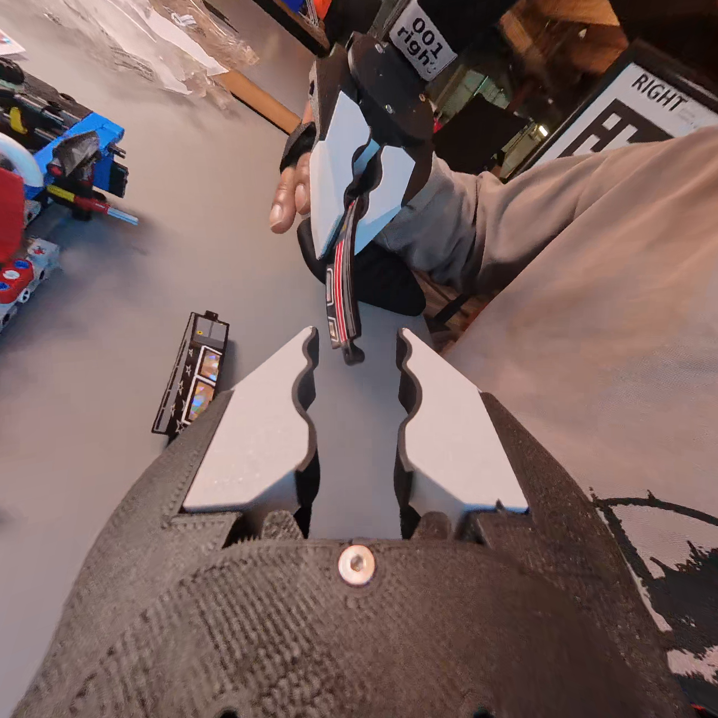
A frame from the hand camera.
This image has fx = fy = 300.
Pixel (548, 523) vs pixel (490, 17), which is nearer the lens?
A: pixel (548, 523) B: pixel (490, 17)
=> A
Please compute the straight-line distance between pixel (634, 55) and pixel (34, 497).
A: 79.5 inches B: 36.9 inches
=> B
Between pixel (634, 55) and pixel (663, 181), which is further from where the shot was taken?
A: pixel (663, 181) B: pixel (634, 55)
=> B
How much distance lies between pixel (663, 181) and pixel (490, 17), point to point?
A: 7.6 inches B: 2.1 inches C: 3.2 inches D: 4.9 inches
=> A
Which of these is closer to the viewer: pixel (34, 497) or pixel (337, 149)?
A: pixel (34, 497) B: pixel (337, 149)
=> A
